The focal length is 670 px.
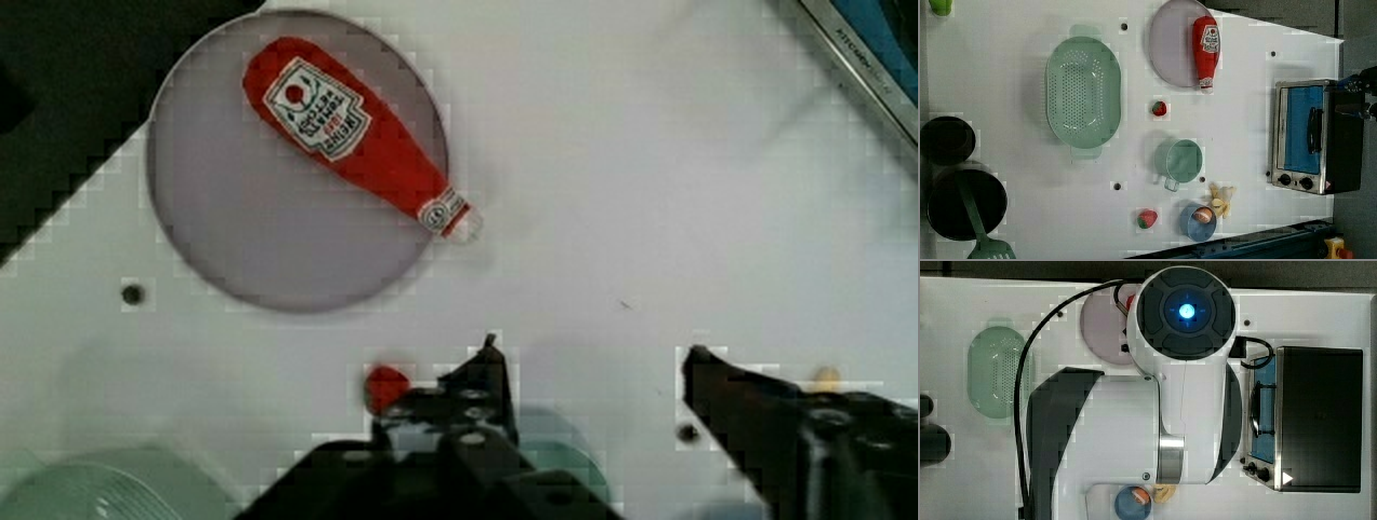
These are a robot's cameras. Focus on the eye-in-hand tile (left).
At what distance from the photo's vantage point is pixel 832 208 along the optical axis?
0.56 meters

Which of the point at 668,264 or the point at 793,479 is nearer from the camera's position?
the point at 793,479

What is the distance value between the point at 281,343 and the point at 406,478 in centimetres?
46.8

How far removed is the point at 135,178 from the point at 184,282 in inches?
3.63

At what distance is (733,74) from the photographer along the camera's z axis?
55.1cm

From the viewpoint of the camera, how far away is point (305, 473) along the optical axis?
3.94 inches

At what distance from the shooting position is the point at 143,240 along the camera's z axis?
0.54m

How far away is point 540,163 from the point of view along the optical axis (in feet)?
1.80

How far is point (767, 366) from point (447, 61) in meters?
0.36

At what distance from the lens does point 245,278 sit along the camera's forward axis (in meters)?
0.54

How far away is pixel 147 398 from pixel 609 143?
1.410 feet

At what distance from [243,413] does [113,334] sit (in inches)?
4.76

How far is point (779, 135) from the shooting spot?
554 mm

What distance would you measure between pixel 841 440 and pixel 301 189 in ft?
1.53

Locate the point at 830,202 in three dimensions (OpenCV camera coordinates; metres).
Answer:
(0.300, -0.043, 0.556)

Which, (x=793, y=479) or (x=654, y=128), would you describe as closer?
(x=793, y=479)

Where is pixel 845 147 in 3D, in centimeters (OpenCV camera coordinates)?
(31.2, -8.8, 55.5)

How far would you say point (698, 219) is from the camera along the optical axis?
1.819ft

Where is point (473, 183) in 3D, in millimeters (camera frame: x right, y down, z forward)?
(3, -58, 544)

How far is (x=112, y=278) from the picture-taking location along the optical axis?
537 millimetres
